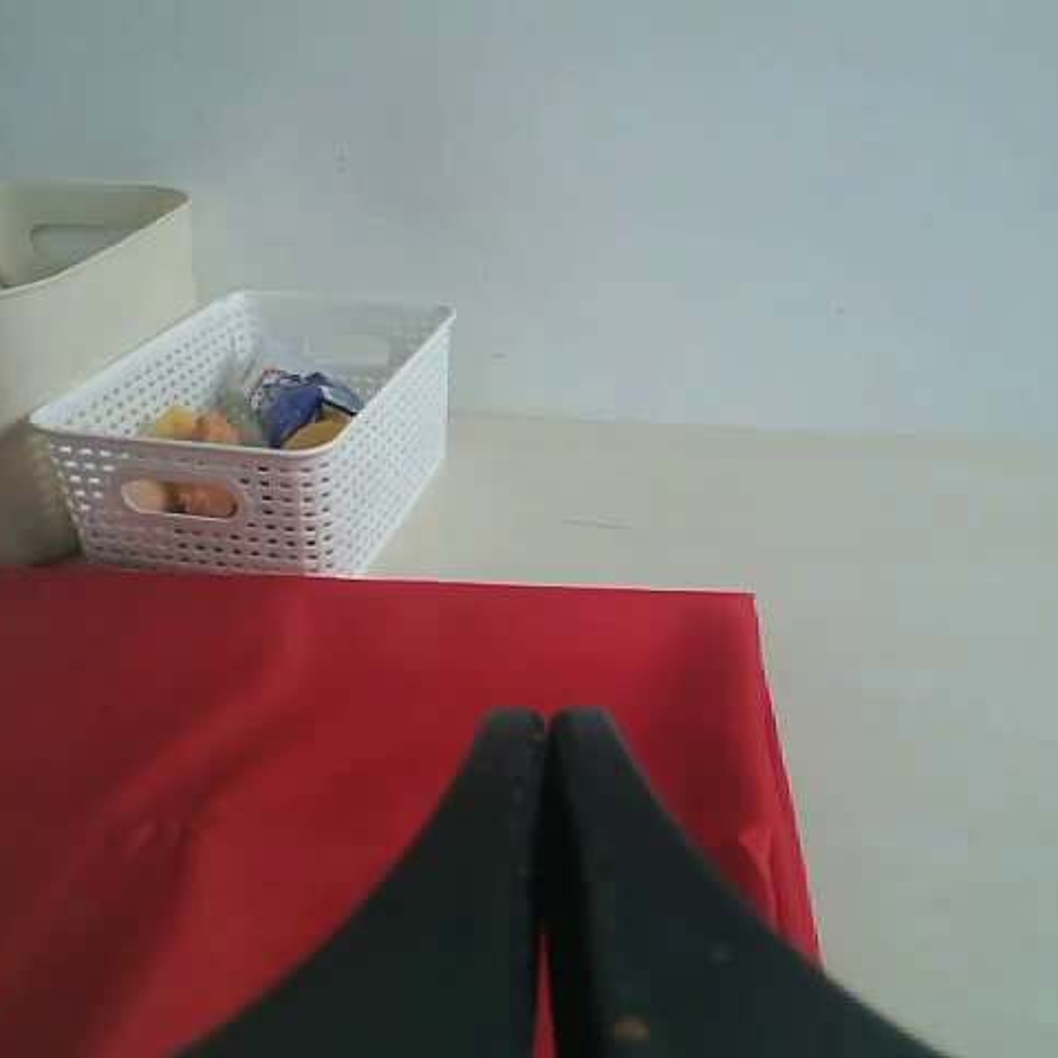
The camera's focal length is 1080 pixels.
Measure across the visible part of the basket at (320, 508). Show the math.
Physical span ≈ 21.5 cm
Opposite edges: (31, 419), (443, 444)
Span in the image = √((443 - 31)² + (444 - 419)²) = 413 px
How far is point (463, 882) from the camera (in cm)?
8.1
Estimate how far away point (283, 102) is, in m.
0.64
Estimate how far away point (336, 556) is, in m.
0.50
